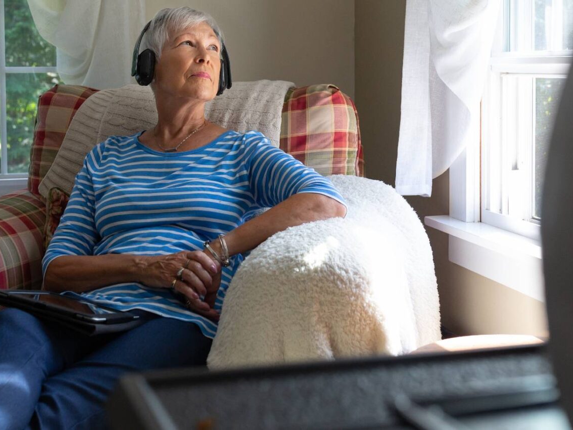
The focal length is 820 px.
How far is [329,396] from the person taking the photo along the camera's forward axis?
1.01ft

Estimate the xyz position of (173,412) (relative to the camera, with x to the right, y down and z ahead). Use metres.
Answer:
(-0.04, 0.07, 0.29)

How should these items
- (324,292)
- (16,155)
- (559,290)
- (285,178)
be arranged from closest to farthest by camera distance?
1. (559,290)
2. (324,292)
3. (285,178)
4. (16,155)

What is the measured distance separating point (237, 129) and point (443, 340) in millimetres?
856

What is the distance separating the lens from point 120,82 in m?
2.55

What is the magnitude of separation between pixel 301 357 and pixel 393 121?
142cm

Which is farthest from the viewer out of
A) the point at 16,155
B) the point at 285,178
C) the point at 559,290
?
the point at 16,155

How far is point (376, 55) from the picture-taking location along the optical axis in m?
2.58

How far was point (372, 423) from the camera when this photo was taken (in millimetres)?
290

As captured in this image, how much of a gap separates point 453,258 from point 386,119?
0.61 m

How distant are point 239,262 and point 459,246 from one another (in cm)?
62

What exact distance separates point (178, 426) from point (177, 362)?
114 cm

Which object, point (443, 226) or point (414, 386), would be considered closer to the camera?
point (414, 386)

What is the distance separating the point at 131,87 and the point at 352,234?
1121 mm

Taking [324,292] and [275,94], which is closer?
[324,292]

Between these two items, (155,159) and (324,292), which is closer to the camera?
(324,292)

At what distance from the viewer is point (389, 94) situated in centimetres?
247

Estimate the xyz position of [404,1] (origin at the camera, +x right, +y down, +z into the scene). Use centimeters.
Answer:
(33, -59, 229)

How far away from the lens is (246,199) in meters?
1.78

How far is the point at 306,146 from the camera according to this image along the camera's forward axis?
2.06m

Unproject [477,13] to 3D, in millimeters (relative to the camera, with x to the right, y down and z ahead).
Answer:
(384, -406, 1677)

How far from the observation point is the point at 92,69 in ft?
8.32

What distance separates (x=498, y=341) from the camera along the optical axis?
1.29 meters
